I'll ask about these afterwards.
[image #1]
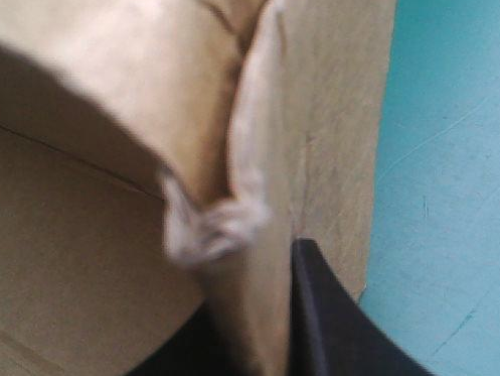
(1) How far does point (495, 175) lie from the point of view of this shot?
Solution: 237 mm
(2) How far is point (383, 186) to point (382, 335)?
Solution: 174 mm
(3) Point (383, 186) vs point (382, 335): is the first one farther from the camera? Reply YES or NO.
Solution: YES
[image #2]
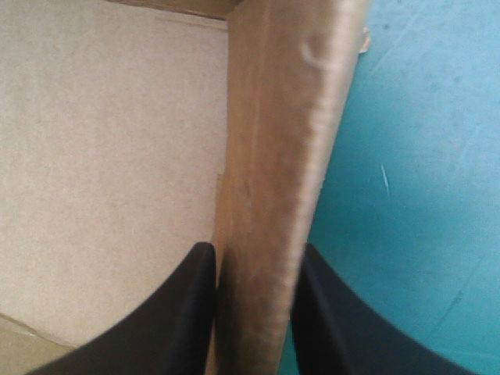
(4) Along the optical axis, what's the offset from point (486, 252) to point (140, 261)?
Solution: 33 mm
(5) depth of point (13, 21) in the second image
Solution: 177 mm
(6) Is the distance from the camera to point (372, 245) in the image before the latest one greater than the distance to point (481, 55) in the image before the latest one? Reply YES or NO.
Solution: NO
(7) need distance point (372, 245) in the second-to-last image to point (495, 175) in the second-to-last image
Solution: 69 mm
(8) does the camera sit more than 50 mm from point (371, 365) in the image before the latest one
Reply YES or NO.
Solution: YES
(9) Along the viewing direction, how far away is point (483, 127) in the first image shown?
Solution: 251 mm
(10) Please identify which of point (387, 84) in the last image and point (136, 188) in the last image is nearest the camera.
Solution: point (387, 84) in the last image
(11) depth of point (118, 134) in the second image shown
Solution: 172 mm
